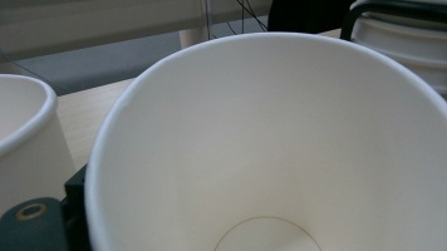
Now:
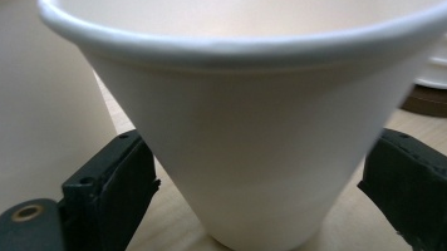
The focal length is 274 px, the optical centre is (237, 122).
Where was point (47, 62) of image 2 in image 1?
[34, 183]
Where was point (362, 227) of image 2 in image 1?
out of view
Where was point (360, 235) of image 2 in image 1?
out of view
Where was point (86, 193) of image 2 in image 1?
moved
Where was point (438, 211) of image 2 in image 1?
out of view
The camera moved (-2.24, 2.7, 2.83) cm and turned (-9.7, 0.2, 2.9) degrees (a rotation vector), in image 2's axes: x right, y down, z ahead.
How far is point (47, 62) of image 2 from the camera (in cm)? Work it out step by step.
Same point in image 1: (34, 183)
Lens distortion: small
Without the rotation = (34, 183) rotated by (9.7, -0.2, -2.9) degrees = (40, 146)
Shift in y = 146 − 62 = 84 px
Pixels from centre = 146 − 122 = 24 px
Depth = (focal length × move down − pixels from centre × move ahead) ÷ shift = (274 × 2.7 − 24 × 2.83) ÷ 84 = (739.8 − 67.92) ÷ 84 = 671.88 ÷ 84 = 8.0 cm
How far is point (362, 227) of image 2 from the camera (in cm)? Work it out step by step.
Same point in image 1: out of view, so can't triangulate
Estimated depth ≈ 12.2 cm
